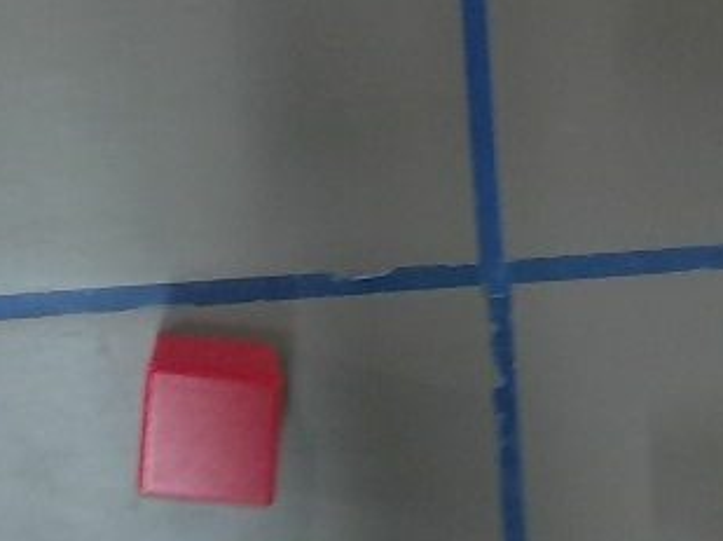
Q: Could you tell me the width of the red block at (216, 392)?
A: 0.048 m
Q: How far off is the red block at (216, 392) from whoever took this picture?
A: 0.380 m
